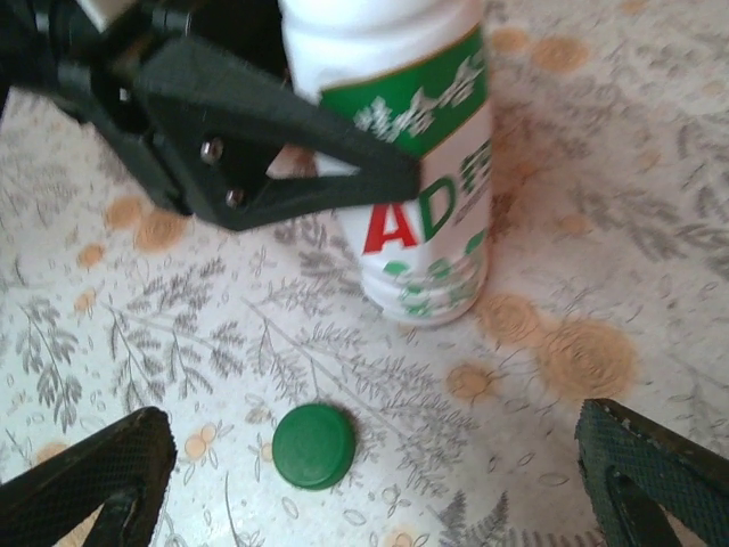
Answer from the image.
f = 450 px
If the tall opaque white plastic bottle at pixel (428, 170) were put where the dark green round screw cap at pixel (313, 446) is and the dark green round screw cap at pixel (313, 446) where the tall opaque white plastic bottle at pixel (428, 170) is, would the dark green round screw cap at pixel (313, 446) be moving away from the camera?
No.

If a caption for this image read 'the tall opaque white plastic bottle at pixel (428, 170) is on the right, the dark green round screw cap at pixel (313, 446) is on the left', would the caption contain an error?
No.

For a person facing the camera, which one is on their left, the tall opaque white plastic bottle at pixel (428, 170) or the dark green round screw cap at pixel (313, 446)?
The tall opaque white plastic bottle.

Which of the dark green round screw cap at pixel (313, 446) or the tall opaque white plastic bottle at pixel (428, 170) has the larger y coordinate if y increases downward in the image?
The dark green round screw cap.

